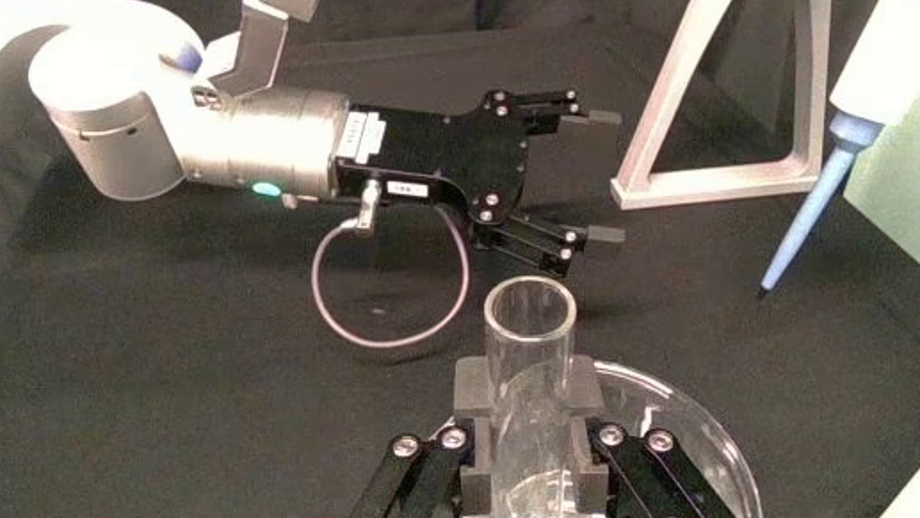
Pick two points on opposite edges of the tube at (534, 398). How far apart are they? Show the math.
True span ≈ 1.6 cm
Edges: (490, 398), (568, 398)
Span in pixels = 568 − 490 = 78 px
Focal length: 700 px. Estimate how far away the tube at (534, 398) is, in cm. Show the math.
Depth = focal length × true span ÷ span in pixels = 700 × 1.6 ÷ 78 = 14.4 cm
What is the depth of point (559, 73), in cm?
71.6
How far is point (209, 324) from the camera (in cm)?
41.5
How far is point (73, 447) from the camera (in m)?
0.34
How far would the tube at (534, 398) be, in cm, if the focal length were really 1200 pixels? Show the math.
Depth = focal length × true span ÷ span in pixels = 1200 × 1.6 ÷ 78 = 24.6 cm
